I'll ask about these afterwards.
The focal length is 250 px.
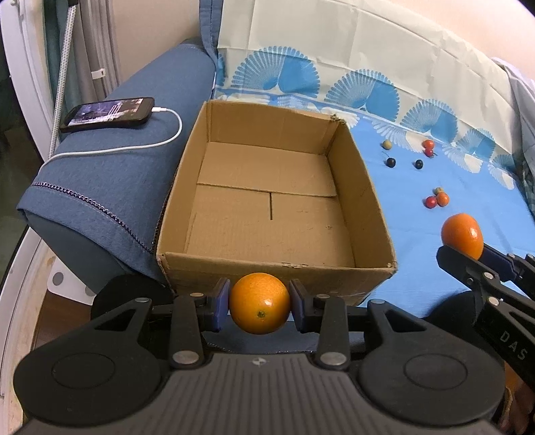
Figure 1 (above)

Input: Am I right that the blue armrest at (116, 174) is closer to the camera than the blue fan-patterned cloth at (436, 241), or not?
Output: yes
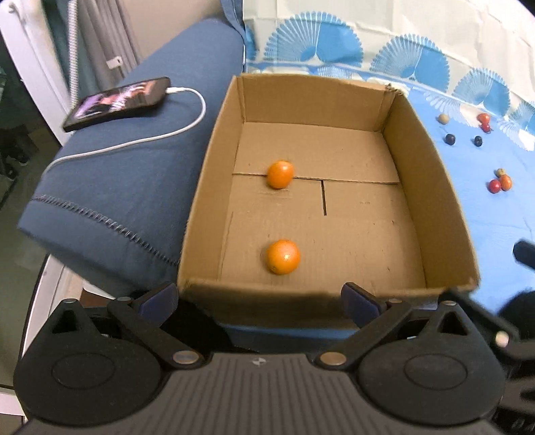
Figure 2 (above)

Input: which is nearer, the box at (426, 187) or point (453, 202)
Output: point (453, 202)
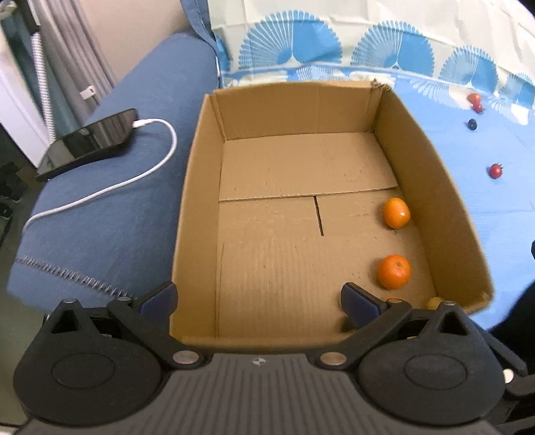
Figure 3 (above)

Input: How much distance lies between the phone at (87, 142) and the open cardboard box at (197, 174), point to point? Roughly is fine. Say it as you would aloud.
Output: fifteen centimetres
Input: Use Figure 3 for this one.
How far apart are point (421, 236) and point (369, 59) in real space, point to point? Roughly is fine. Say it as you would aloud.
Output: fifty-three centimetres
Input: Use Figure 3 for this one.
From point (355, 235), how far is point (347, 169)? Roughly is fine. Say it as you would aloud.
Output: eleven centimetres
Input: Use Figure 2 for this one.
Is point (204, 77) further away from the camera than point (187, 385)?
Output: yes
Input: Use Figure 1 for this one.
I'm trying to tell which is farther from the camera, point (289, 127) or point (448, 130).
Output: point (448, 130)
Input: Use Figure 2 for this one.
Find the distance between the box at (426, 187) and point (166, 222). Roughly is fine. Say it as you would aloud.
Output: thirty-three centimetres
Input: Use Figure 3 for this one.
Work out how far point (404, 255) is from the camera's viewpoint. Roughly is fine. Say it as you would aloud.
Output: twenty-eight centimetres
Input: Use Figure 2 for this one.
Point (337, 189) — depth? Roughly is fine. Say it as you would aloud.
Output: thirty-six centimetres
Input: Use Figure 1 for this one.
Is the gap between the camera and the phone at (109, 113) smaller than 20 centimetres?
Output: no
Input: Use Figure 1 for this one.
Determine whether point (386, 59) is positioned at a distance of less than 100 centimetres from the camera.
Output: yes
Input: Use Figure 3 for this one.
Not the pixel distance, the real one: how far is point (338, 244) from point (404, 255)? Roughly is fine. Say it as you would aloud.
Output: nine centimetres
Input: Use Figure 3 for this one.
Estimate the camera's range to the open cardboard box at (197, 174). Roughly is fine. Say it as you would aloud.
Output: twenty-eight centimetres
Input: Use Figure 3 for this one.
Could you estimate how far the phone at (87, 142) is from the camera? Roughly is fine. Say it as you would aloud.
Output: twenty-four centimetres
